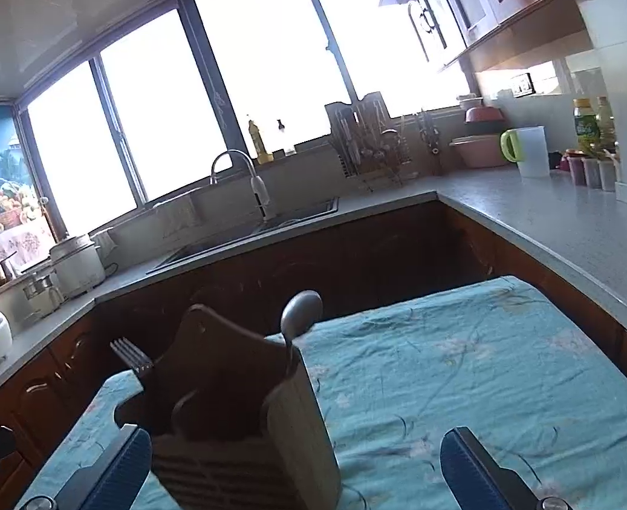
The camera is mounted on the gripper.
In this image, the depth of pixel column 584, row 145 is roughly eighty-seven centimetres.
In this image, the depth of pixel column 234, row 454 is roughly twenty-one centimetres.
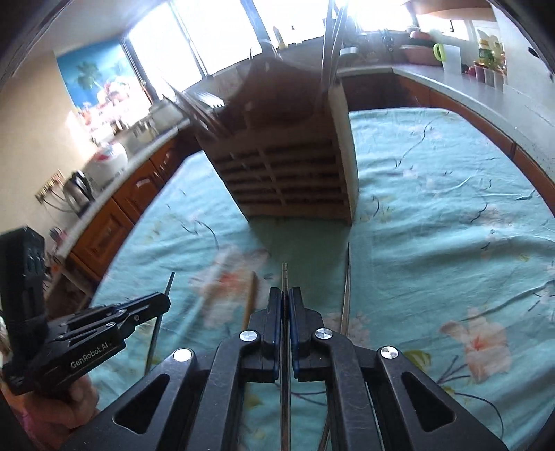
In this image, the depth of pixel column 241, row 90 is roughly twenty centimetres.
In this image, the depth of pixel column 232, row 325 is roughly eighteen centimetres.
